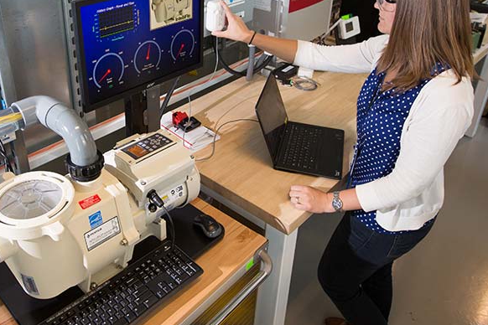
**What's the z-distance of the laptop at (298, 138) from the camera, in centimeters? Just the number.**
223.4

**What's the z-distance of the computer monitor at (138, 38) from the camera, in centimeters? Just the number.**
179.7

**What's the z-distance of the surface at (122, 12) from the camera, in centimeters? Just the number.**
171.0

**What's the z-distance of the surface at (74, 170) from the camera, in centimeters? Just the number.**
144.6

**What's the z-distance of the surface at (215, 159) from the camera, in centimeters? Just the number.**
212.6

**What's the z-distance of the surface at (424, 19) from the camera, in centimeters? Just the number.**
165.6

